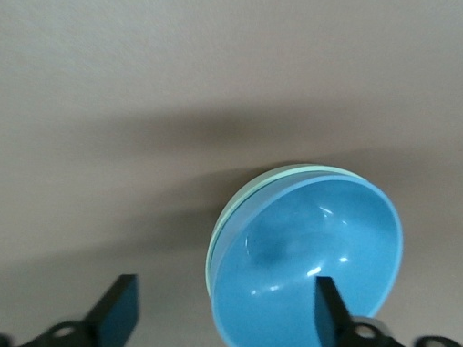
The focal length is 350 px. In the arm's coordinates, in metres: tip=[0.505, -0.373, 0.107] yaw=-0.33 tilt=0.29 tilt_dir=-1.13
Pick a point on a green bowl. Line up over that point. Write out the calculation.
Green bowl: at (228, 219)
Going straight down, the gripper lands at: (205, 193)
Error right in the picture: about 0.012 m
Error up in the picture: about -0.002 m
Picture right, in the arm's axes = (cos(yaw), sin(yaw)) = (cos(-0.33), sin(-0.33)) = (0.946, -0.324)
Picture up, in the arm's axes = (-sin(yaw), cos(yaw)) = (0.324, 0.946)
Move = error right * picture right + error up * picture up = 0.012 * (0.946, -0.324) + (-0.002) * (0.324, 0.946) = (0.011, -0.006) m
Target = tip + move = (0.505, -0.373) + (0.011, -0.006) = (0.516, -0.379) m
Length of the move = sqrt(0.011^2 + (-0.006)^2) = 0.013 m
Lined up before the move (within 0.02 m)? 0.013 < 0.02, so yes
